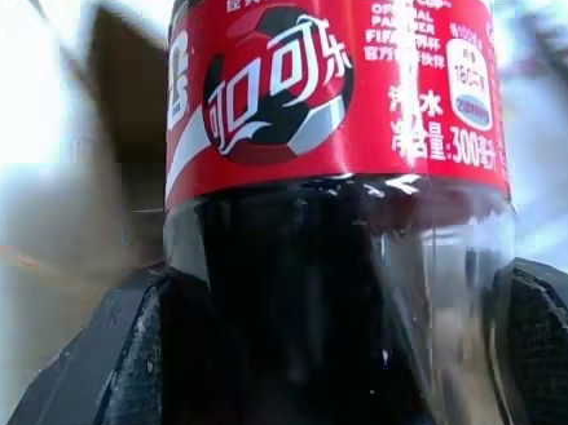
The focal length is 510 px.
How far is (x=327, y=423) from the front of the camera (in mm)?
68

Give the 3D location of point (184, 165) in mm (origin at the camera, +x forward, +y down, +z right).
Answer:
(84, -8, -16)

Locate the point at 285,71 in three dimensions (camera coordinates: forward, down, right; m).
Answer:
(0.076, -0.021, 0.000)

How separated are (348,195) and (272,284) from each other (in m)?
0.016

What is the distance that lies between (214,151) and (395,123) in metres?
0.028

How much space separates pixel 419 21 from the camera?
0.080 m

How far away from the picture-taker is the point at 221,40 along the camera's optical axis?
0.082 m

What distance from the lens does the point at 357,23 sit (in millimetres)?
77

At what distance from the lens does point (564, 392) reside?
6.9 centimetres

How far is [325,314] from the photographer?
0.227 ft

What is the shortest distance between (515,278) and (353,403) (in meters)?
0.036

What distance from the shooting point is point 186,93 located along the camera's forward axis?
0.284 ft

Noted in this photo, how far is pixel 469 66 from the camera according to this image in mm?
84

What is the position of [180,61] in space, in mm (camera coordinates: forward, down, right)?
(91, -27, -18)

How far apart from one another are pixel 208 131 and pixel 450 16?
0.043 m

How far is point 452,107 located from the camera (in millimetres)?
79
